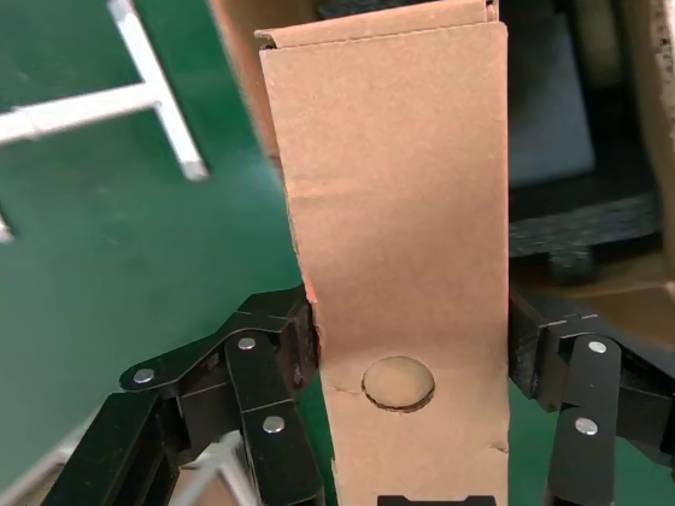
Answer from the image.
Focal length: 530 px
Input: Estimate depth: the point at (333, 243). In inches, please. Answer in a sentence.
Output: The point at (333, 243) sits 5.3 inches from the camera.
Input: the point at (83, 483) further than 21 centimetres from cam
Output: no
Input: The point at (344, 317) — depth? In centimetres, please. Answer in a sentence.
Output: From the lens, the point at (344, 317) is about 14.1 centimetres away.
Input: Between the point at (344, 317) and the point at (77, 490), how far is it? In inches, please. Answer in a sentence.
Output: The real-world distance between the point at (77, 490) and the point at (344, 317) is approximately 2.9 inches.
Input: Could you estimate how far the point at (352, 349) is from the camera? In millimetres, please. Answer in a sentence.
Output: In this image, the depth of the point at (352, 349) is roughly 144 millimetres.
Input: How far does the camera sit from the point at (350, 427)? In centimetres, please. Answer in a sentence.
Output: The point at (350, 427) is at a depth of 15.3 centimetres.
